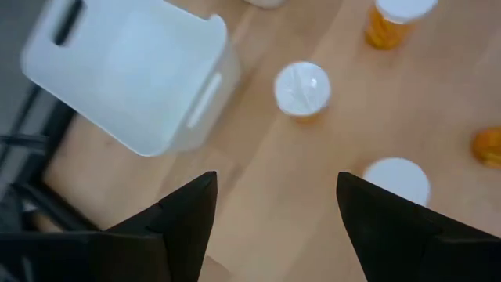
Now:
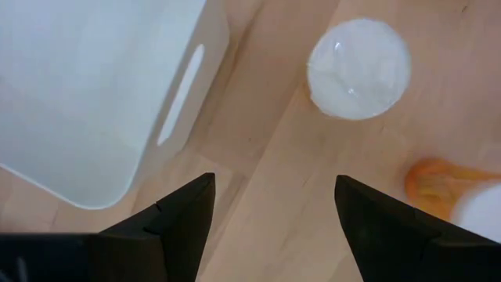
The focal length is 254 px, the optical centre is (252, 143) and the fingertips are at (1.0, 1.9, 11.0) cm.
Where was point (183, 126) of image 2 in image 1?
[205, 125]
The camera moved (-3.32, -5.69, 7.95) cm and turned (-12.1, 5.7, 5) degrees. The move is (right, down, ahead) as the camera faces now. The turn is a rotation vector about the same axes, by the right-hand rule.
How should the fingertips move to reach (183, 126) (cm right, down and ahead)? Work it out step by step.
In image 1: (205, 125)
Lens distortion: small
With the camera's turn undone = (205, 125) rotated by (12.1, -5.7, -5) degrees = (172, 74)
Disparity in y = 74 − 126 = -52 px
Pixels from centre = 74 − 143 = -69 px
Depth = (focal length × move down − pixels from centre × move ahead) ÷ disparity = (254 × (-5.69) − (-69) × 7.95) ÷ (-52) = (-1445.26 − (-548.55)) ÷ (-52) = -896.71 ÷ (-52) = 17.2 cm
Right of the camera = (x − centre x) × depth ÷ focal length = (183 − 252) × 17.2 ÷ 254 = -4.7 cm
Down from the camera = (y − centre y) × depth ÷ focal length = (126 − 143) × 17.2 ÷ 254 = -1.2 cm
Offset = (right, down, depth) − fingertips = (-4.7, -1.2, 17.2) − (1.0, 1.9, 11.0) = (-5.7, -3.1, 6.2) cm
If I closed now, would that point be between the fingertips? no
